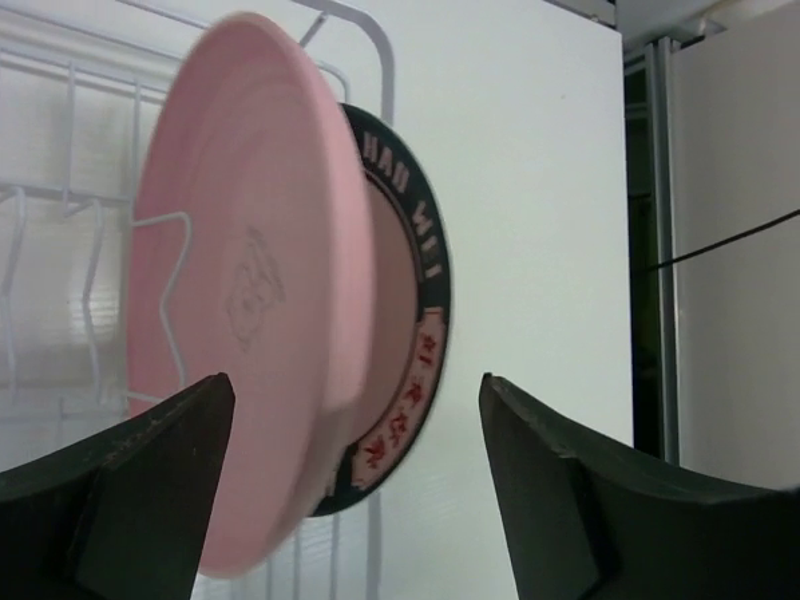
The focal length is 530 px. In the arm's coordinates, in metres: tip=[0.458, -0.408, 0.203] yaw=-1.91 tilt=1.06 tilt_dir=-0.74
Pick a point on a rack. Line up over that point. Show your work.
Rack: pixel (14, 414)
Where the gripper would land: (183, 371)
Offset right in the image ≈ -0.080 m
Offset up in the image ≈ -0.020 m
Image right, in the arm's axes = (cos(yaw), sin(yaw)) = (cos(-1.91), sin(-1.91)) = (-0.333, -0.943)
Image up, in the arm's axes = (-sin(yaw), cos(yaw)) = (0.943, -0.333)
Move = offset right * image right + offset up * image up = -0.080 * (-0.333, -0.943) + (-0.020) * (0.943, -0.333) = (0.008, 0.082) m
Goal = tip + move = (0.458, -0.408) + (0.008, 0.082) = (0.466, -0.326) m
Length of the move = sqrt(0.008^2 + 0.082^2) = 0.082 m
Lined up to begin with (within 0.02 m)? 0.082 >= 0.02, so no
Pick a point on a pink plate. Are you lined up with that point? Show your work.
Pink plate: pixel (252, 150)
Where the gripper would land: (183, 371)
Offset right in the image ≈ -0.007 m, after correcting for the viewing angle (in raw pixels, the point is right of the landing spot)
Offset up in the image ≈ 0.087 m
Image right, in the arm's axes = (cos(yaw), sin(yaw)) = (cos(-1.91), sin(-1.91)) = (-0.333, -0.943)
Image up, in the arm's axes = (-sin(yaw), cos(yaw)) = (0.943, -0.333)
Move = offset right * image right + offset up * image up = -0.007 * (-0.333, -0.943) + 0.087 * (0.943, -0.333) = (0.084, -0.022) m
Goal = tip + move = (0.458, -0.408) + (0.084, -0.022) = (0.542, -0.430) m
Length of the move = sqrt(0.084^2 + (-0.022)^2) = 0.087 m
Lined up (within 0.02 m)? 0.087 >= 0.02, so no
